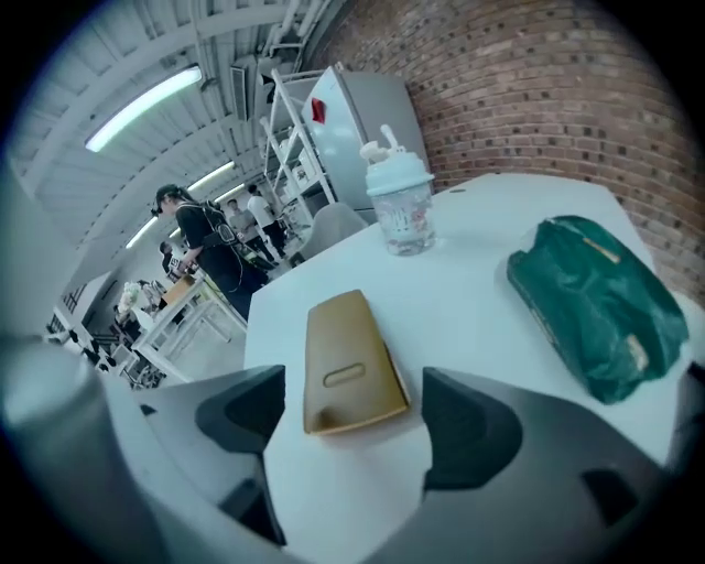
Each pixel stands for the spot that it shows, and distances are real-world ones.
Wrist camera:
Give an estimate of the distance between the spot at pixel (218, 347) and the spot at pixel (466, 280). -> Approximately 254.2 centimeters.
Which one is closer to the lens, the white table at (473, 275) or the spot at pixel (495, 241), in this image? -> The white table at (473, 275).
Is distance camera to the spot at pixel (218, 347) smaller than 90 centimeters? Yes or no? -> No.
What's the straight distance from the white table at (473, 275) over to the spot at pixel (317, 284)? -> Approximately 25.0 centimeters.
